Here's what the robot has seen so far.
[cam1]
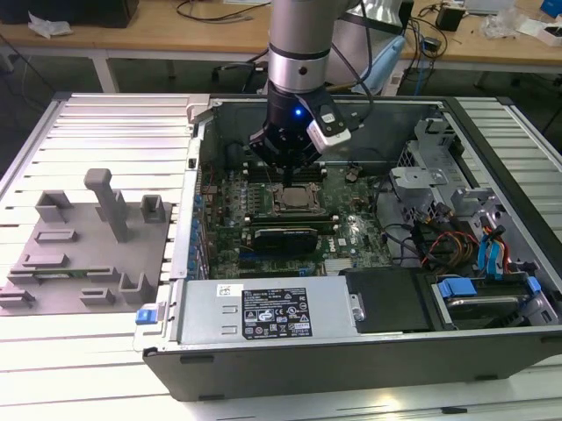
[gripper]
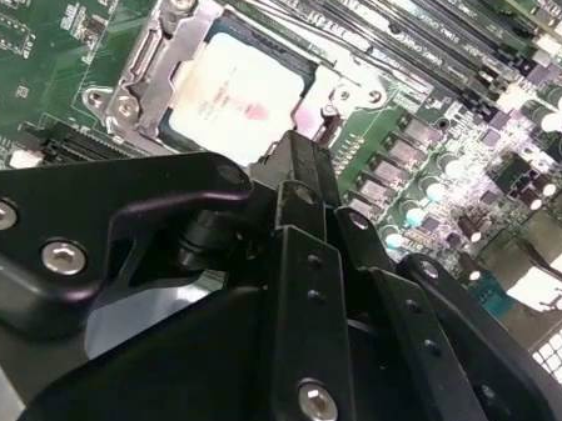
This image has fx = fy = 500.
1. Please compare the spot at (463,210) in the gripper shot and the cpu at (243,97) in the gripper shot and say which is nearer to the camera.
The cpu at (243,97) in the gripper shot
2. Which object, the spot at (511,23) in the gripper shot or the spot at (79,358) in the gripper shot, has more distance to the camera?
The spot at (511,23) in the gripper shot
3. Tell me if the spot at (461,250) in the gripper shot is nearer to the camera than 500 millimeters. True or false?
True
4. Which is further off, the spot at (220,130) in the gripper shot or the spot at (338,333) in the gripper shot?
The spot at (220,130) in the gripper shot
